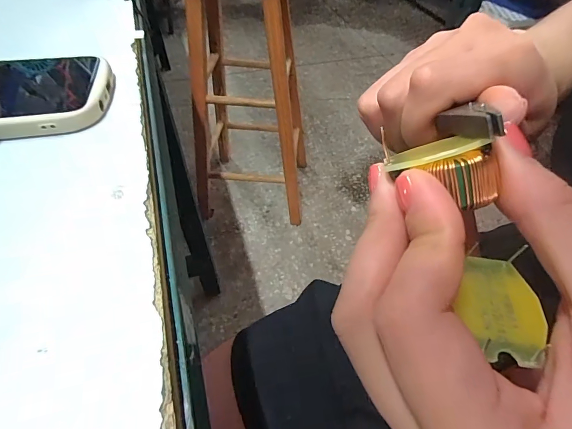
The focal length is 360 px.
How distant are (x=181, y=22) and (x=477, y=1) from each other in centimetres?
165.7

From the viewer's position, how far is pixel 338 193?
1.209 m

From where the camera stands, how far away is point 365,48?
1993 mm

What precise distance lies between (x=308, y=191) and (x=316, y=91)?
64.7 centimetres

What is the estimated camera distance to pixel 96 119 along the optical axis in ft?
0.750

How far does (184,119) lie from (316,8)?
4.709ft

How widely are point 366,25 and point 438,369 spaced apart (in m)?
2.524

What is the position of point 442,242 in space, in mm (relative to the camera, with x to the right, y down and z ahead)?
(37, 7, 81)

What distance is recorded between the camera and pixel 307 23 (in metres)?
2.199

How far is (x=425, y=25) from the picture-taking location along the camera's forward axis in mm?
2228

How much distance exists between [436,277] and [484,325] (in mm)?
24

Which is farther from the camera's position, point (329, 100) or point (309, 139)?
point (329, 100)

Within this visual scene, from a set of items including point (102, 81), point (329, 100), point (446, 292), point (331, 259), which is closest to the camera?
point (446, 292)

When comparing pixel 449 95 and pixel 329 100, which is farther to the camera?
pixel 329 100

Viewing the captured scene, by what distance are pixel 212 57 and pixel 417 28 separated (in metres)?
1.771

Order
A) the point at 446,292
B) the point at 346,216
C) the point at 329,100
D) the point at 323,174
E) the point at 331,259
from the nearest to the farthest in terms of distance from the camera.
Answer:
the point at 446,292 < the point at 331,259 < the point at 346,216 < the point at 323,174 < the point at 329,100

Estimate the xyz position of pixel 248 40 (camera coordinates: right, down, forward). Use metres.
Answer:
(-0.197, -0.958, 1.954)

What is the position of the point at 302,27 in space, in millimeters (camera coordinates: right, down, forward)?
(104, -1136, 2126)

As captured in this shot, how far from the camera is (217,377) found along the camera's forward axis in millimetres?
381

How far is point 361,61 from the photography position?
183.6 cm

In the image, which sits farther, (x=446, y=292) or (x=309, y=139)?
(x=309, y=139)

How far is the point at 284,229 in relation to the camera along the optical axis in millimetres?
1099

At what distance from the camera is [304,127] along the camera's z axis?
4.761ft
